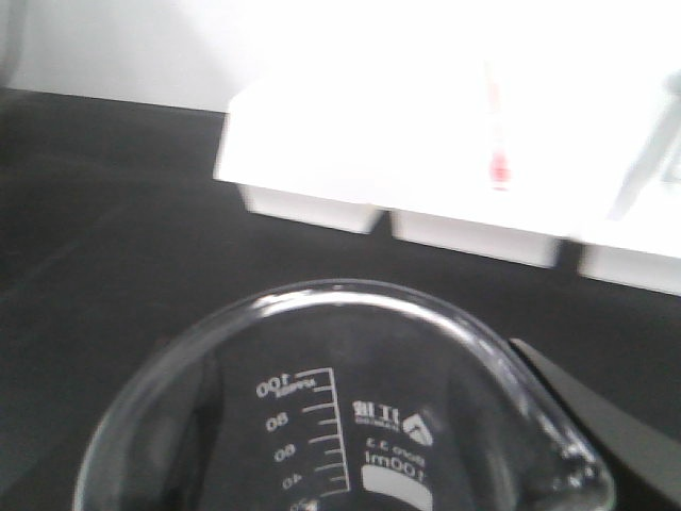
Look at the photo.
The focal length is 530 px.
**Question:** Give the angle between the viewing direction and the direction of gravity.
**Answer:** 51°.

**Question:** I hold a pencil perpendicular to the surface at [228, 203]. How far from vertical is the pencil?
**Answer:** 0°.

